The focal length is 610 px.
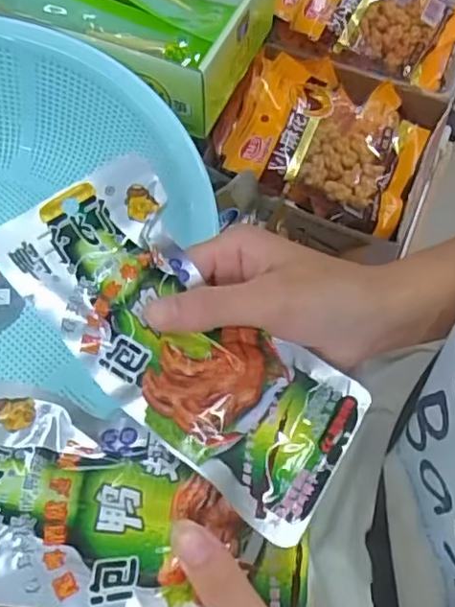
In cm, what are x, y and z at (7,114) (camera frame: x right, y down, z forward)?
(-16.9, -14.5, 45.8)

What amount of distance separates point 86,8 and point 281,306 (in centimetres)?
32.2

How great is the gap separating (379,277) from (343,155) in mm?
240

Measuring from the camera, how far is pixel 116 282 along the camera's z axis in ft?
0.930

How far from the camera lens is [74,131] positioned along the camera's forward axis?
1.522 feet

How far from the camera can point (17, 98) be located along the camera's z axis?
0.448 metres

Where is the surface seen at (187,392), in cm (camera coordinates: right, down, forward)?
(-1.8, 4.0, 28.8)

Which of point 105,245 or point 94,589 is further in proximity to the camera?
point 105,245

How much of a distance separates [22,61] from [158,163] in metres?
0.122

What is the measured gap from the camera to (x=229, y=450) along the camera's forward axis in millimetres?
287

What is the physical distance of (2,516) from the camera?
0.253 metres

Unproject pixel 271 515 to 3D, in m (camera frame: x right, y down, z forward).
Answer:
(0.020, 0.095, 0.288)

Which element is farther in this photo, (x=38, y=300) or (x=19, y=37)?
(x=19, y=37)

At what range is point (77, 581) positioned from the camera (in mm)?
262

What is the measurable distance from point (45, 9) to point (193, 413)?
0.356 m

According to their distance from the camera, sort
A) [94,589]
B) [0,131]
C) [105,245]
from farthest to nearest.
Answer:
[0,131], [105,245], [94,589]

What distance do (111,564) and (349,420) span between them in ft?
0.412

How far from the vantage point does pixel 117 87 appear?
1.388 ft

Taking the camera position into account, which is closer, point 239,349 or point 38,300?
point 38,300

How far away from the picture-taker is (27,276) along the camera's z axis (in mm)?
271

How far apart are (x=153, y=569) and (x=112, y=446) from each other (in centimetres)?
5.3

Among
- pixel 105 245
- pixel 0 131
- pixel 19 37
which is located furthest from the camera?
pixel 0 131

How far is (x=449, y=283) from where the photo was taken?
1.097 ft
